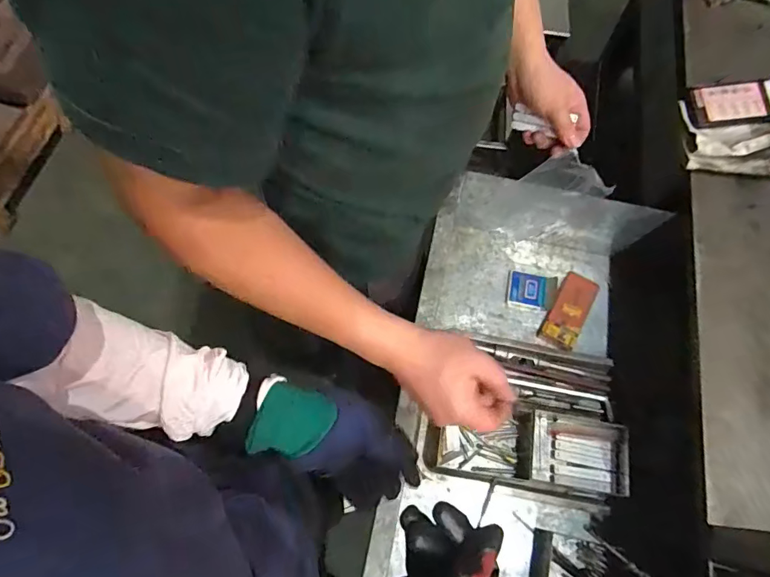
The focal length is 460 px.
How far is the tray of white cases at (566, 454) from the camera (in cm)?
75.6
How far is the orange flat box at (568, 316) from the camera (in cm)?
85.0
